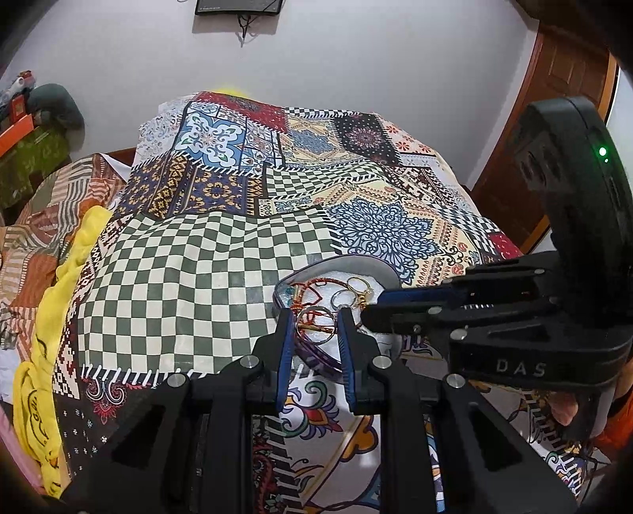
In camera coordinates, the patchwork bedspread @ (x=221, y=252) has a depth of 21.9 cm.
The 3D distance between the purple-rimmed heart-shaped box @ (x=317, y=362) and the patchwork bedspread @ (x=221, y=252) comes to 13.5 cm.
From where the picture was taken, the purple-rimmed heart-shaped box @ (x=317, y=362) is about 15.4 cm away.
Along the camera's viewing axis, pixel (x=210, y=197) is 30.5 cm out.
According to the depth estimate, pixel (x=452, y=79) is 111.3 cm from the camera.
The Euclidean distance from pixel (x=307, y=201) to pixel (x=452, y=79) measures 163.1 cm.
